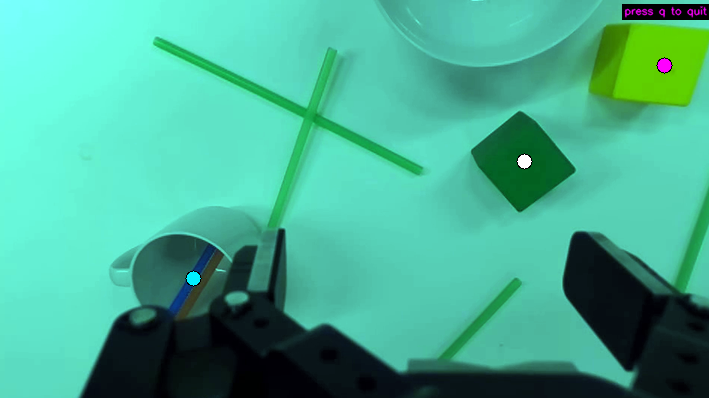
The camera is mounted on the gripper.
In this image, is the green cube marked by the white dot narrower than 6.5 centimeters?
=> yes
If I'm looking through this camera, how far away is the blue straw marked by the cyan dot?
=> The camera sees the blue straw marked by the cyan dot at a depth of 42.9 centimeters.
